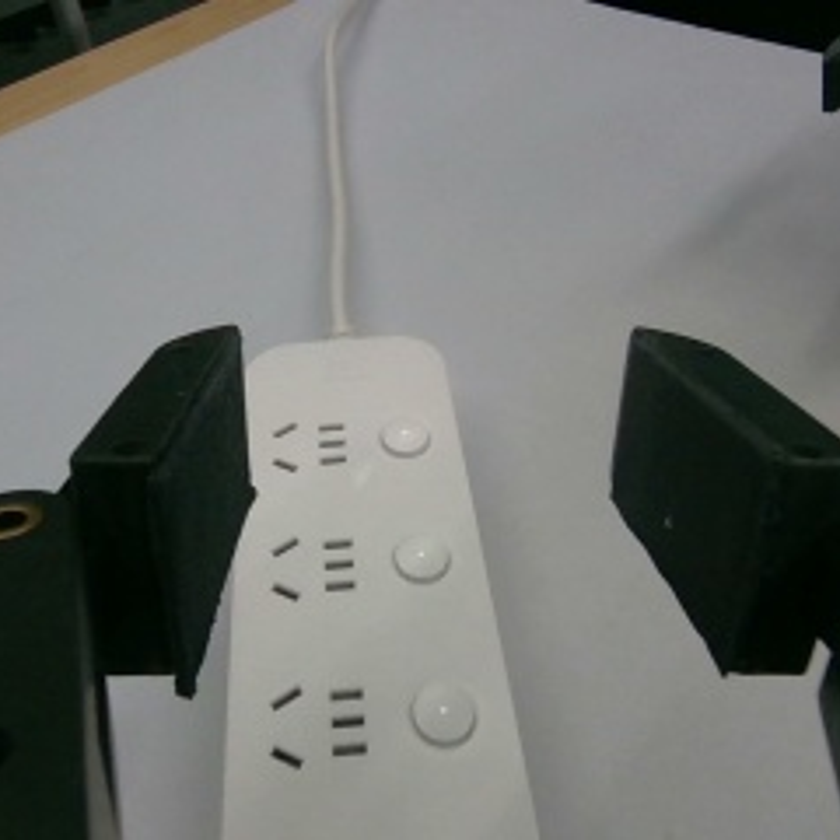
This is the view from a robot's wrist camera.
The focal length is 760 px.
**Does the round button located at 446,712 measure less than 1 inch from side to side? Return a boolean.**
true

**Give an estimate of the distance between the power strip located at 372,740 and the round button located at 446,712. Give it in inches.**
Measured point to point, the power strip located at 372,740 and the round button located at 446,712 are 0.7 inches apart.

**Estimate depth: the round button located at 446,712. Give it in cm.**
From where the picture was taken, the round button located at 446,712 is about 17.8 centimetres away.

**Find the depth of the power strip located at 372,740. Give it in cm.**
From the viewpoint of this photo, the power strip located at 372,740 is 17.5 centimetres away.

